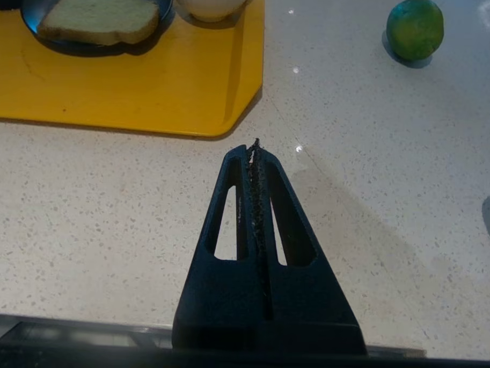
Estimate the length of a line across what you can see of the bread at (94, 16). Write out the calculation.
Actual size ~ 14.0 cm
Edge pixels: (49, 12), (158, 23)
Apparent size = sqrt((158 - 49)**2 + (23 - 12)**2) = 110 px
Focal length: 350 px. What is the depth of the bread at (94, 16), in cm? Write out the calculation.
Distance from the camera = focal length * actual size / apparent size = 350 * 14.0 / 110 = 44.5 cm
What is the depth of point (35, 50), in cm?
44.2
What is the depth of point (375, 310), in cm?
28.8
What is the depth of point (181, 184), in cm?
34.6
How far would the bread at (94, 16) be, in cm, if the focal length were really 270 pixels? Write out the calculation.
Distance from the camera = focal length * actual size / apparent size = 270 * 14.0 / 110 = 34.4 cm
